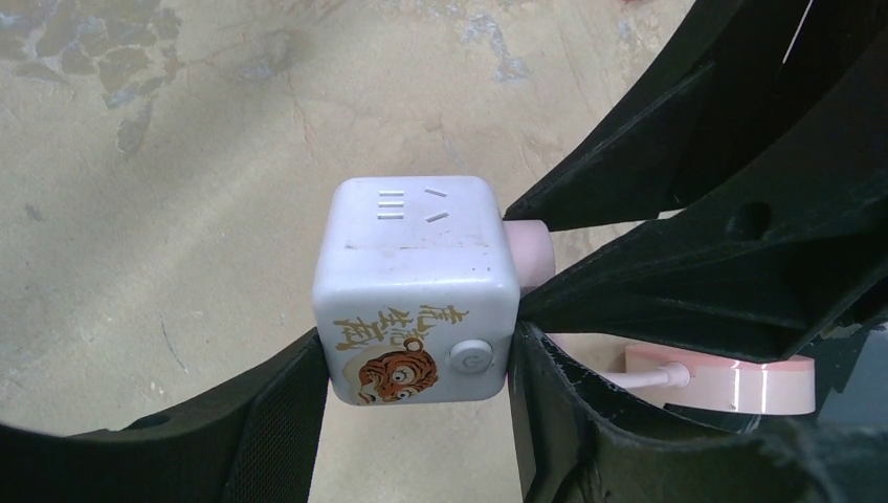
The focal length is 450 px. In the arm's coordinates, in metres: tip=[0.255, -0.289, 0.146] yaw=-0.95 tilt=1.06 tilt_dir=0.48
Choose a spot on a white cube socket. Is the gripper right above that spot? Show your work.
White cube socket: pixel (420, 278)
Going straight down, the gripper lands at: (426, 329)
Gap right in the picture ≈ -0.008 m
Gap up in the picture ≈ 0.012 m
Picture right, in the arm's axes = (cos(yaw), sin(yaw)) = (cos(-0.95), sin(-0.95)) = (0.582, -0.813)
Picture up, in the arm's axes = (-sin(yaw), cos(yaw)) = (0.813, 0.582)
Move = gap right × picture right + gap up × picture up = -0.008 × (0.582, -0.813) + 0.012 × (0.813, 0.582) = (0.005, 0.013) m
Target = tip + move = (0.255, -0.289) + (0.005, 0.013) = (0.260, -0.276) m
Distance to move = √(0.005² + 0.013²) = 0.014 m
Lined up (within 0.02 m)? 0.014 < 0.02, so yes
